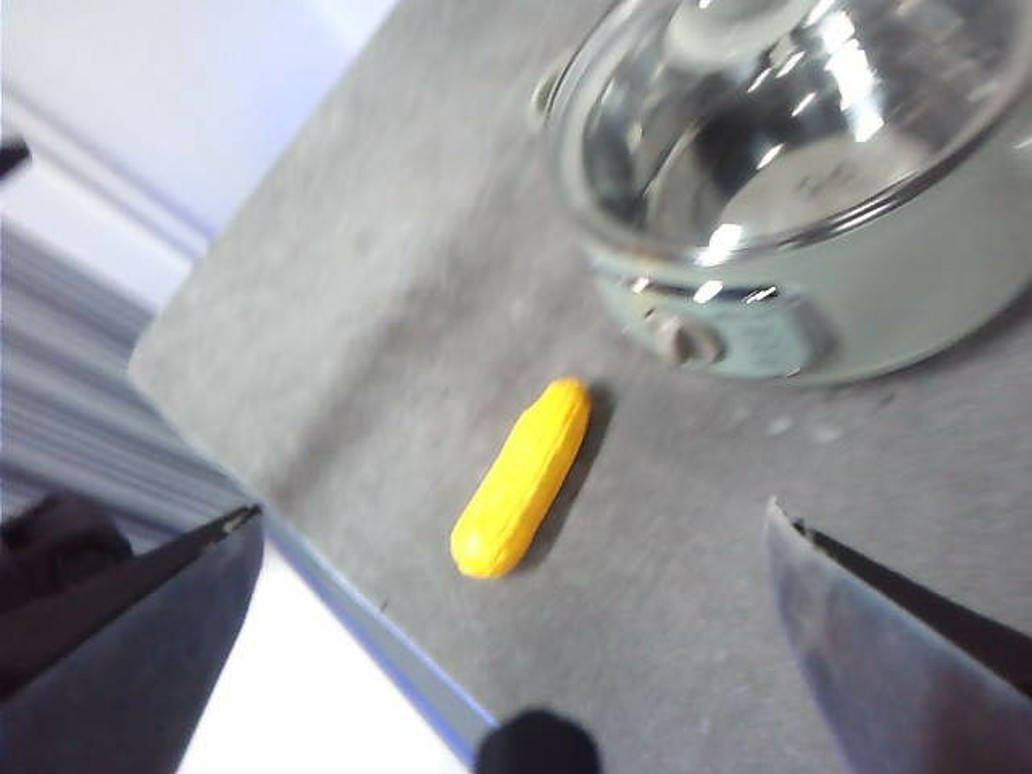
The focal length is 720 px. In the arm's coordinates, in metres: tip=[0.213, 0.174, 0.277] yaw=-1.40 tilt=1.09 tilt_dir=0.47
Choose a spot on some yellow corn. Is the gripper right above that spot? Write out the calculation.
Yellow corn: pixel (495, 528)
Spot straight below the gripper: (810, 759)
Gap right in the image: about -0.142 m
Gap up in the image: about 0.124 m
Image right, in the arm's axes = (cos(yaw), sin(yaw)) = (cos(-1.40), sin(-1.40)) = (0.170, -0.985)
Image up, in the arm's axes = (-sin(yaw), cos(yaw)) = (0.985, 0.170)
Move = gap right * image right + gap up * image up = -0.142 * (0.170, -0.985) + 0.124 * (0.985, 0.170) = (0.098, 0.161) m
New position = tip + move = (0.213, 0.174) + (0.098, 0.161) = (0.311, 0.335) m
Distance to move = sqrt(0.098^2 + 0.161^2) = 0.188 m
Lined up (within 0.02 m)? 0.188 >= 0.02, so no
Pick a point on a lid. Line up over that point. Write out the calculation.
Lid: pixel (721, 129)
Spot straight below the gripper: (810, 759)
Gap right in the image: about 0.034 m, ignoring height (the point only appears left of the landing spot because of the viewpoint)
Gap up in the image: about 0.339 m
Image right, in the arm's axes = (cos(yaw), sin(yaw)) = (cos(-1.40), sin(-1.40)) = (0.170, -0.985)
Image up, in the arm's axes = (-sin(yaw), cos(yaw)) = (0.985, 0.170)
Move = gap right * image right + gap up * image up = 0.034 * (0.170, -0.985) + 0.339 * (0.985, 0.170) = (0.340, 0.024) m
New position = tip + move = (0.213, 0.174) + (0.340, 0.024) = (0.553, 0.198) m
Distance to move = sqrt(0.340^2 + 0.024^2) = 0.341 m
Lined up before the move (within 0.02 m)? 0.341 >= 0.02, so no
